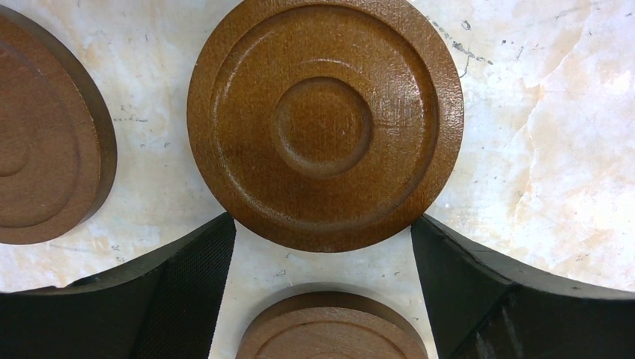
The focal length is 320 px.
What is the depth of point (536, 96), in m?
0.13
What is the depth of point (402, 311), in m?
0.17
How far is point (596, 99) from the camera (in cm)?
12.9
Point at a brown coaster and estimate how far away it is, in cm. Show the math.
Pixel: (58, 146)
Edge pixels: (58, 41), (58, 235)
Size in pixels = 235 - 41 = 194 px
Real size ≈ 8.9 cm
Distance = focal length · real size / size in pixels = 320 · 8.9 / 194 = 14.7 cm
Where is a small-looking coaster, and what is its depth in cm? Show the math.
Pixel: (320, 325)
Edge pixels: (250, 325), (410, 325)
Size in pixels = 410 - 250 = 160 px
Real size ≈ 8.5 cm
Distance = focal length · real size / size in pixels = 320 · 8.5 / 160 = 17.0 cm
